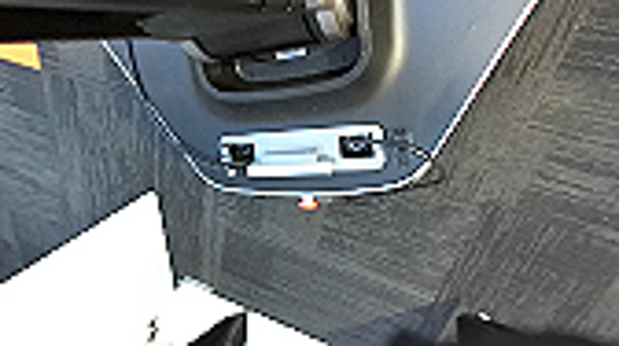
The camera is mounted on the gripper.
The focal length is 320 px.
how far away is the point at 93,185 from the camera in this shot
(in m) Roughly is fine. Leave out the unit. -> 1.05
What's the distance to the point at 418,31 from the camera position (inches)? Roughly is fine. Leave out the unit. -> 13
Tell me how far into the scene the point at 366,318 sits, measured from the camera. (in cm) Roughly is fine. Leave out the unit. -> 86
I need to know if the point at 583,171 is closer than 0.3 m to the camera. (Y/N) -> N
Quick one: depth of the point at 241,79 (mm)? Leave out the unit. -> 436
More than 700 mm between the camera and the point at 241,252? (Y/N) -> Y
